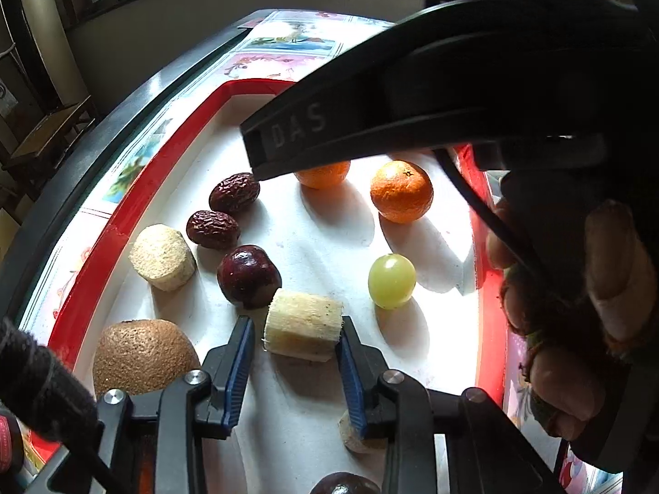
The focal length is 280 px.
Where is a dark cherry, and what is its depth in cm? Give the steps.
Position in the image: (247, 277)
Edges: (225, 296), (271, 261)
Span in the image = √((271 - 225)² + (296 - 261)²) = 58 px
Physical span ≈ 2.5 cm
Distance from the camera = focal length × physical span / span in the image = 280 × 2.5 / 58 = 12.1 cm
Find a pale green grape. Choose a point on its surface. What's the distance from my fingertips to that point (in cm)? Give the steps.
Where the fingertips would meet: pixel (294, 324), depth ≈ 13.1 cm
Pale green grape: pixel (392, 275), depth ≈ 11.9 cm
Forward = object depth - fingertip depth = 11.9 - 13.1 = -1.2 cm
Right of the fingertips ≈ 4.4 cm
Down from the fingertips ≈ -2.4 cm
Straight-line distance = √(forward² + right² + down²) = √((-1.2)² + 4.4² + (-2.4)²) = 5.2 cm
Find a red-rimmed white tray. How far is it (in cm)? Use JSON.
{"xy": [324, 240], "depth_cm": 15.3}
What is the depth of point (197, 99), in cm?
24.6
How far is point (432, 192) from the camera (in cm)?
13.9
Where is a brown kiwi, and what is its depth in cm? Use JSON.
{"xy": [141, 355], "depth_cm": 8.5}
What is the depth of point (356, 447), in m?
0.093
